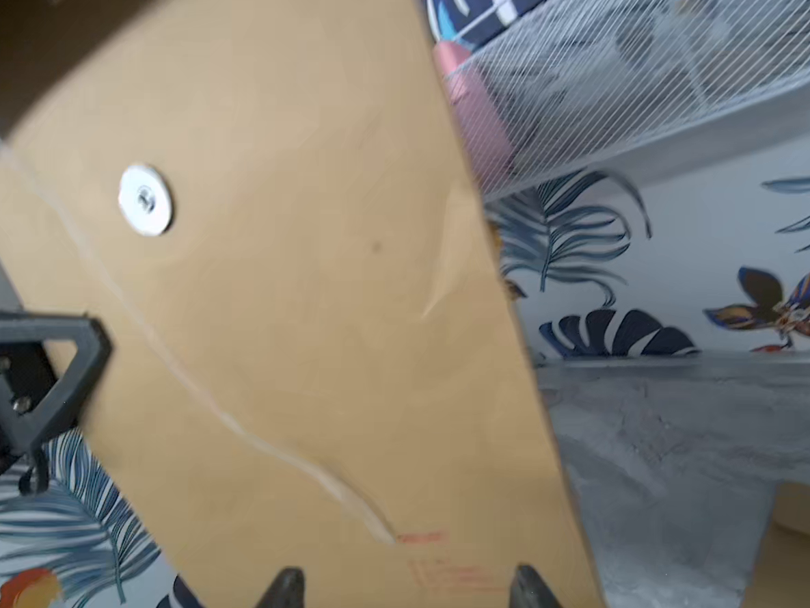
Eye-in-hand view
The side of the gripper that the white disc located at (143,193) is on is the left.
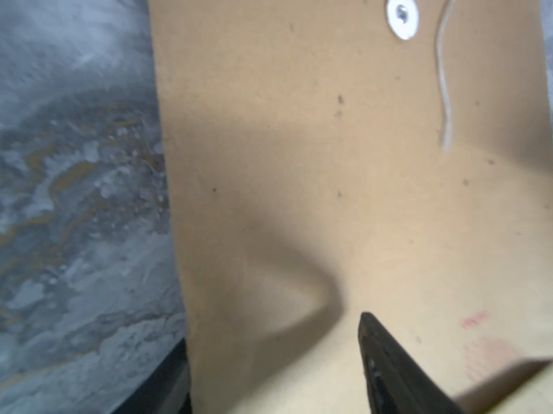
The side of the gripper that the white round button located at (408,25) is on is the right.
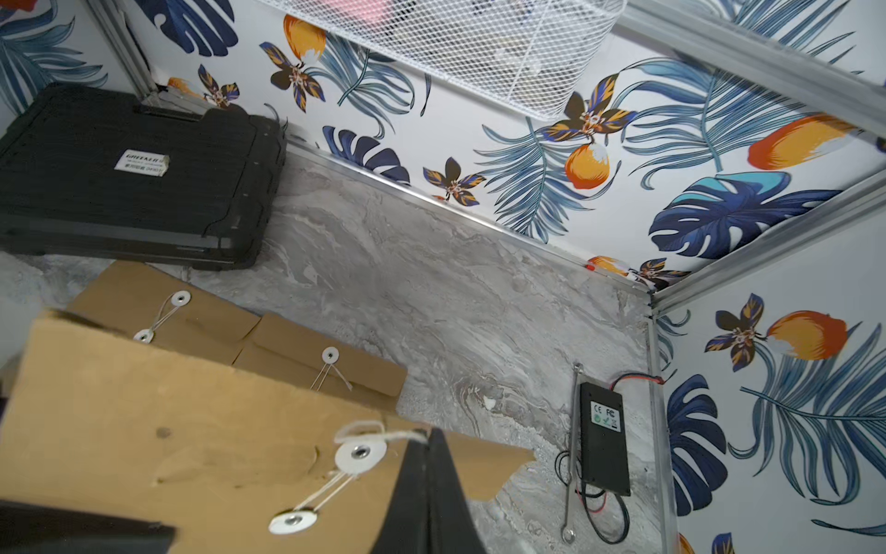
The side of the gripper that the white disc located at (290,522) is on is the left.
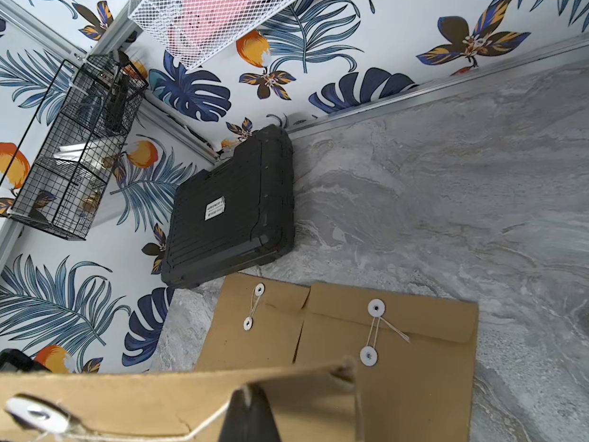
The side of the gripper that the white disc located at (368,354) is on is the right.
